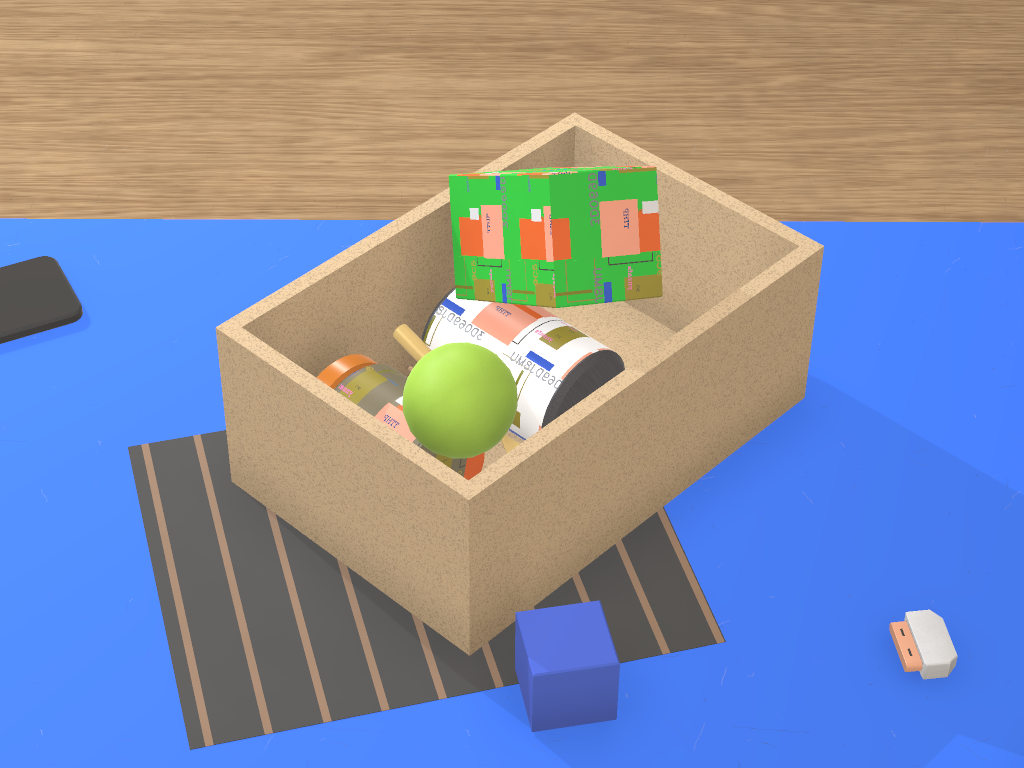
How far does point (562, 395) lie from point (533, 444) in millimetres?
117

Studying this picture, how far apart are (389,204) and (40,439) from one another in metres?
1.236

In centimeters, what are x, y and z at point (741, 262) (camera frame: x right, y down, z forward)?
(14.0, -7.4, 134.0)

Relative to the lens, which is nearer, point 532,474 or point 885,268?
point 532,474

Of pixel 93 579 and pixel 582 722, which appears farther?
pixel 93 579

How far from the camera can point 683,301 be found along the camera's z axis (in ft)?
4.584

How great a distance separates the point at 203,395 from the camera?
137.3cm

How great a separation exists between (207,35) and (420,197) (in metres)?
0.448

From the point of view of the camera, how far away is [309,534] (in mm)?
1276

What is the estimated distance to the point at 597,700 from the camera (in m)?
1.163

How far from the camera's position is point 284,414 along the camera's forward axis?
1227 millimetres

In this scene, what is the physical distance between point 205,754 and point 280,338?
9.80 inches

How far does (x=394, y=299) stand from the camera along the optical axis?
1332 mm

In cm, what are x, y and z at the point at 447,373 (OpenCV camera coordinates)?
(-3.5, -0.6, 118.2)

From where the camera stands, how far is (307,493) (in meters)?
1.253

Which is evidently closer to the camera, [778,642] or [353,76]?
[778,642]

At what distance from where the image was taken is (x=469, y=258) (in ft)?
4.286
